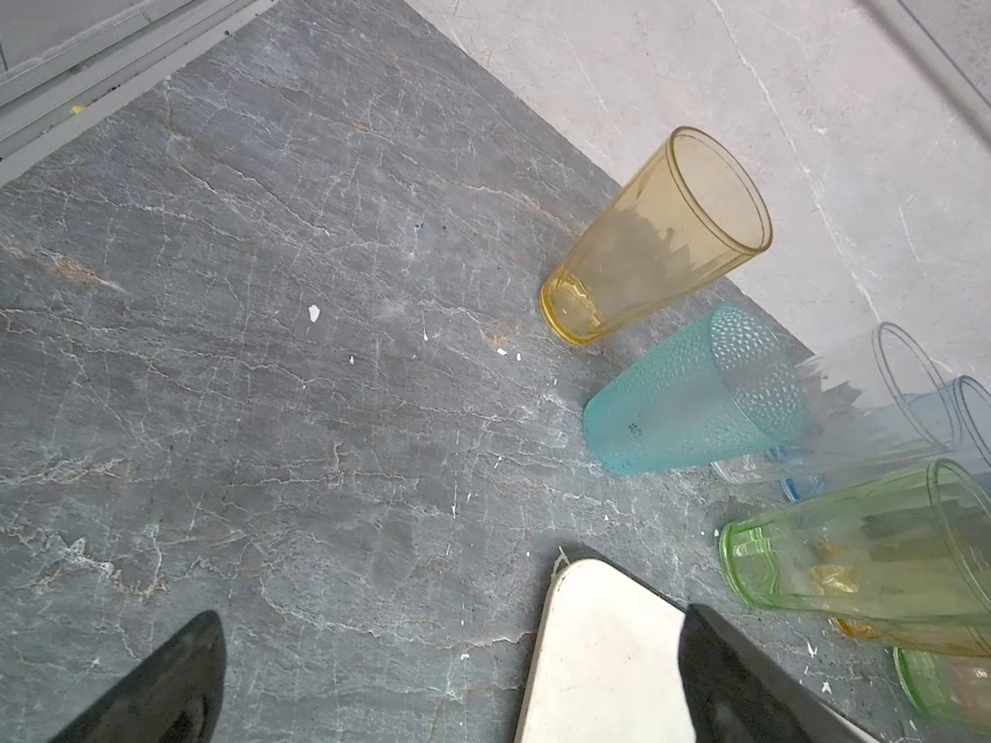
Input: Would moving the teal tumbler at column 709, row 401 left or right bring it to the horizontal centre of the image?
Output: left
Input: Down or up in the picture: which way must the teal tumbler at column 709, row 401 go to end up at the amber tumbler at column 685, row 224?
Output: up
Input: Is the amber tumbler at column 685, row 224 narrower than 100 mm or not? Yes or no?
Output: yes
